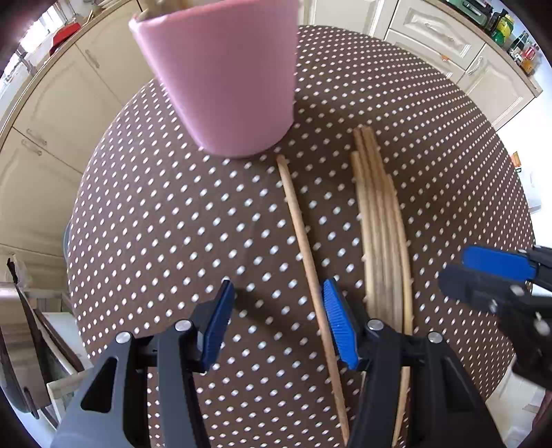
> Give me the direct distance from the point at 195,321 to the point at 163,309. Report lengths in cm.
Straight line: 6.6 cm.
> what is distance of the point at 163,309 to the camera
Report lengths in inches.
Depth: 5.0 in.
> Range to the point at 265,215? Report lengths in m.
It's 0.137 m away.
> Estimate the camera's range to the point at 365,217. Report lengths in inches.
5.2 in, roughly.
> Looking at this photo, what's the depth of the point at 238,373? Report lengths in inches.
It's roughly 4.7 in from the lens.
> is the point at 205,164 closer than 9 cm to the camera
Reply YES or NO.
NO.
